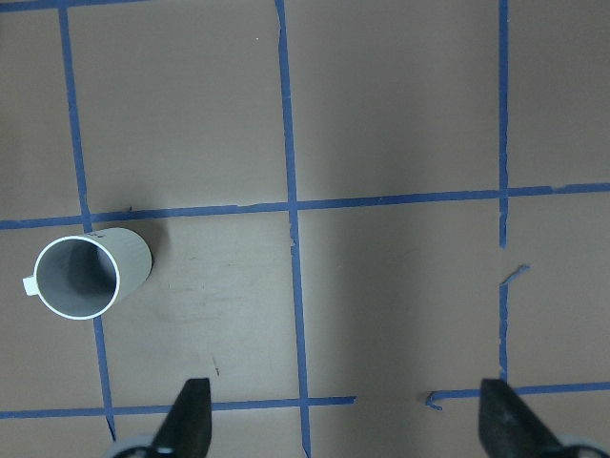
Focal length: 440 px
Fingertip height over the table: 34.9 cm
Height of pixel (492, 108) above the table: 0.0 cm
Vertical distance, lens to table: 50.1 cm
